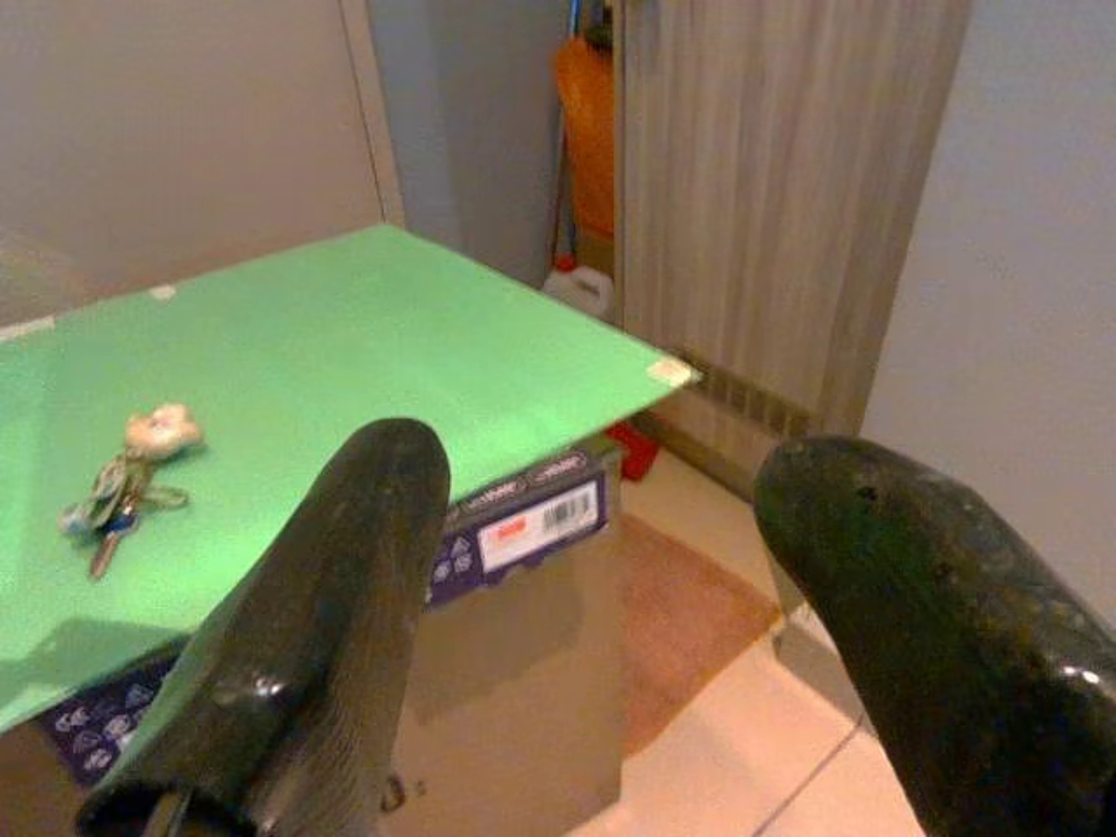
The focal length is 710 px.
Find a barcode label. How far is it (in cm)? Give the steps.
Location: (525, 532)
Opposite edges: (482, 552), (597, 501)
Size in pixels = sqrt((597 - 482)^2 + (552 - 501)^2) = 126 px
True size ≈ 7.6 cm
Distance = focal length * true size / size in pixels = 710 * 7.6 / 126 = 42.8 cm
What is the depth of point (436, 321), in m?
0.55
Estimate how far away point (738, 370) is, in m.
0.96
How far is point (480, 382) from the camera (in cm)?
46.4
